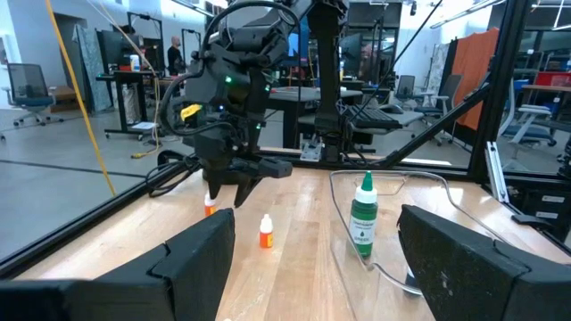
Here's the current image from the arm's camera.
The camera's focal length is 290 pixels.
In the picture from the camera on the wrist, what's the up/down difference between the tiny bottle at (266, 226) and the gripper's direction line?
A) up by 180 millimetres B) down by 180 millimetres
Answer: B
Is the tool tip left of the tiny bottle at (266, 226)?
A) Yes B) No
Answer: B
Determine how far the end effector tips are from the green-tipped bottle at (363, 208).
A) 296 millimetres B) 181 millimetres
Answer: A
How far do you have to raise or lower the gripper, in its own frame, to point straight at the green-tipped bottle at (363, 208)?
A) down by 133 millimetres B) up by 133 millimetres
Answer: A
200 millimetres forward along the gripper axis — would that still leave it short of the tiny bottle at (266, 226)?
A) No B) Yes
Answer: B
